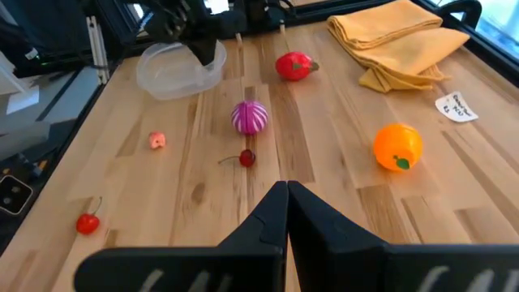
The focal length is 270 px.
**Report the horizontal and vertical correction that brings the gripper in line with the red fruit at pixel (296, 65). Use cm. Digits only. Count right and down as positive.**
(4.5, -2.7)

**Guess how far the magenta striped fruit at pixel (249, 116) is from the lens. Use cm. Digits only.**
38.8

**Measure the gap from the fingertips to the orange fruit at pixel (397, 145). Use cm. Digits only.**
24.0

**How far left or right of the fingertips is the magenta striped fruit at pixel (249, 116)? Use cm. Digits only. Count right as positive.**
-3.3

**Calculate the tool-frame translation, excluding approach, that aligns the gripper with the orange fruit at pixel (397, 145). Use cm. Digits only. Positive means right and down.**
(14.2, 4.9)

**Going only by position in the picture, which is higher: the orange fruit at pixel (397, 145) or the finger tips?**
the orange fruit at pixel (397, 145)

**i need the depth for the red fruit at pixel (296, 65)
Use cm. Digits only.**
46.4

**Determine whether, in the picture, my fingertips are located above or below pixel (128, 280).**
above

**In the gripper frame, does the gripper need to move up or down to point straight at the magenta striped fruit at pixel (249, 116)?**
down

